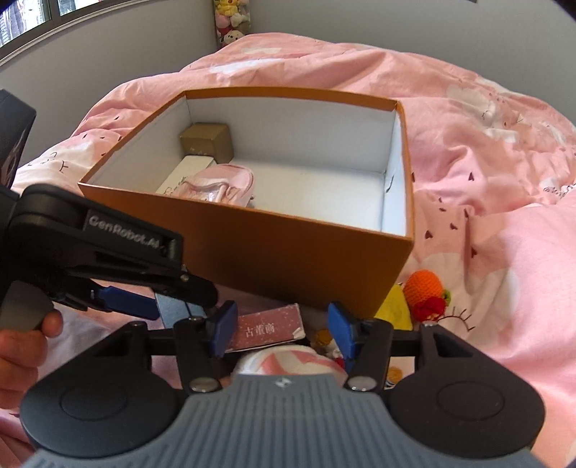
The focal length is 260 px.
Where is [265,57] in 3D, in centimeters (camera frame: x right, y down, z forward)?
(-5.2, -54.3, 65.7)

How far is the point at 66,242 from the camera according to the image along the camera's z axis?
0.078 metres

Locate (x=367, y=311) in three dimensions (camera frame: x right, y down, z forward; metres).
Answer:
(0.072, 0.059, 0.219)

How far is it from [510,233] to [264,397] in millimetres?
287

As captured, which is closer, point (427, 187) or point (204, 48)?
point (427, 187)

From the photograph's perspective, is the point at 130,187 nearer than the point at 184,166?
Yes

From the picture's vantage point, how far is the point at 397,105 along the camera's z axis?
0.859 feet

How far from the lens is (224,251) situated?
0.207 metres

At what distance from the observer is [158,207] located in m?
0.188

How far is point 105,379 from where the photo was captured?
0.168 feet

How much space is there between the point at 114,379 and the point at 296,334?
0.130 metres

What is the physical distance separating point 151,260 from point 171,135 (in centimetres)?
28.8

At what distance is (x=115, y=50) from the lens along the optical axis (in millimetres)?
958

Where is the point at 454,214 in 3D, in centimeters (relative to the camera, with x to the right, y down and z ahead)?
(21.9, -3.6, 29.4)

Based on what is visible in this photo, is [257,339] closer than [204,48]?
Yes

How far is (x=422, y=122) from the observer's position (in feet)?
1.123

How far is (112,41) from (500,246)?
170.6cm

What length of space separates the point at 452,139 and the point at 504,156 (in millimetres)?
174

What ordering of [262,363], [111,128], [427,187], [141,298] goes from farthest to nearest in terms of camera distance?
[111,128] → [427,187] → [141,298] → [262,363]

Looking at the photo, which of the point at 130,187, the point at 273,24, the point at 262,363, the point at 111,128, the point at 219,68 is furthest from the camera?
the point at 273,24

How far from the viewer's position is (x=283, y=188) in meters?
0.343

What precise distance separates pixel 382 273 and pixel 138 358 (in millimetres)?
152

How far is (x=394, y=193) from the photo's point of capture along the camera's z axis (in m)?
0.242
